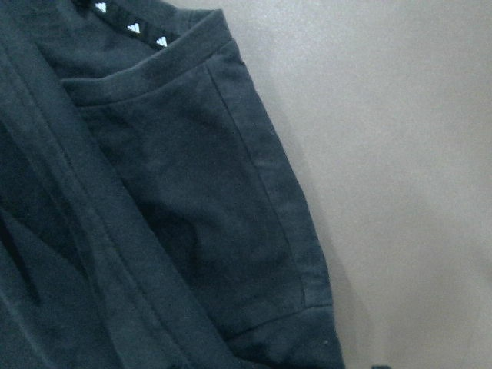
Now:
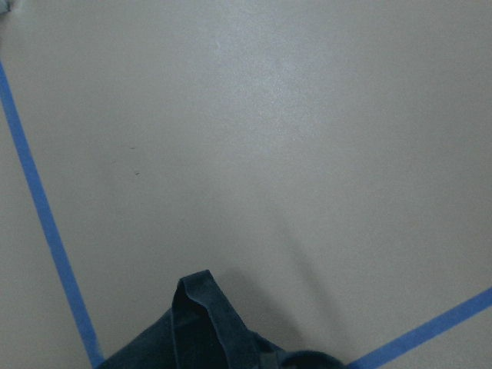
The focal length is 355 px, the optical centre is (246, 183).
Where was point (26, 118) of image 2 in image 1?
out of view
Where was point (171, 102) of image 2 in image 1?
out of view
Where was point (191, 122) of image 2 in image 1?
out of view
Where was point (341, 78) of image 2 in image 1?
out of view
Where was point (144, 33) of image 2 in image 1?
out of view
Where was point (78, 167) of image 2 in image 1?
out of view
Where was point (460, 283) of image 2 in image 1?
out of view
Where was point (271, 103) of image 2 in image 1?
out of view
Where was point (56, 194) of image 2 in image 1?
out of view
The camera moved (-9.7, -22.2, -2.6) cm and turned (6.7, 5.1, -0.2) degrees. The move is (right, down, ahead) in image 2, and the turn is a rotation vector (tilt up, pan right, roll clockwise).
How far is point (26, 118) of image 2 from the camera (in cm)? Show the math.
Same point in image 1: out of view, so can't triangulate
Depth ≈ 28.3 cm
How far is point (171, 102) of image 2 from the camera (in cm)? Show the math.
Same point in image 1: out of view, so can't triangulate
Depth ≈ 28.1 cm
